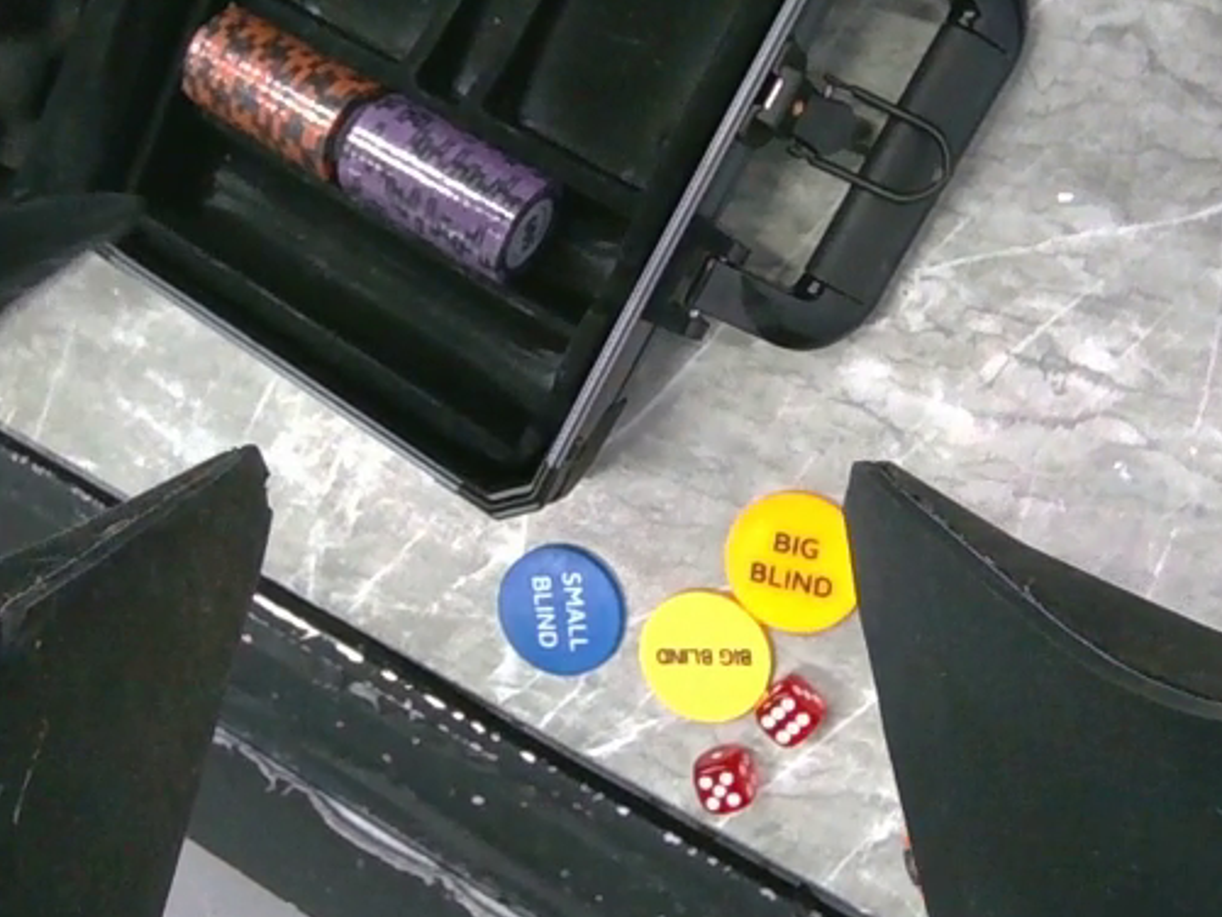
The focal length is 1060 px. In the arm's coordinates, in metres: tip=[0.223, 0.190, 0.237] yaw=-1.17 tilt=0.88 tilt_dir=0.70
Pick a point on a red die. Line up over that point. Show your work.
Red die: at (728, 776)
Going straight down, the gripper lands at: (806, 367)
Offset right in the picture ≈ -0.024 m
Offset up in the picture ≈ -0.141 m
Picture right, in the arm's axes = (cos(yaw), sin(yaw)) = (cos(-1.17), sin(-1.17)) = (0.390, -0.921)
Picture up, in the arm's axes = (-sin(yaw), cos(yaw)) = (0.921, 0.390)
Move = offset right · picture right + offset up · picture up = -0.024 · (0.390, -0.921) + (-0.141) · (0.921, 0.390) = (-0.139, -0.033) m
Goal = tip + move = (0.223, 0.190) + (-0.139, -0.033) = (0.084, 0.157) m
Length of the move = √((-0.139)² + (-0.033)²) = 0.143 m
Lined up before moving (within 0.02 m)? 0.143 ≥ 0.02, so no
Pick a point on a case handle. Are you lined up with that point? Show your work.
Case handle: at (806, 313)
Going straight down, the gripper lands at: (806, 367)
Offset right in the picture ≈ 0.004 m
Offset up in the picture ≈ 0.019 m
Picture right, in the arm's axes = (cos(yaw), sin(yaw)) = (cos(-1.17), sin(-1.17)) = (0.390, -0.921)
Picture up, in the arm's axes = (-sin(yaw), cos(yaw)) = (0.921, 0.390)
Move = offset right · picture right + offset up · picture up = 0.004 · (0.390, -0.921) + 0.019 · (0.921, 0.390) = (0.019, 0.004) m
Goal = tip + move = (0.223, 0.190) + (0.019, 0.004) = (0.242, 0.194) m
Length of the move = √(0.019² + 0.004²) = 0.019 m
Lined up (within 0.02 m)? 0.019 < 0.02, so yes
